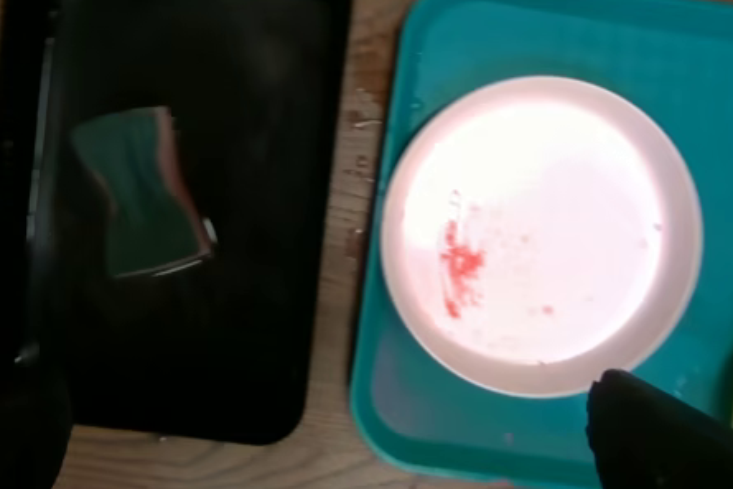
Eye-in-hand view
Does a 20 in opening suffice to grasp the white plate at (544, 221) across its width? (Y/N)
Y
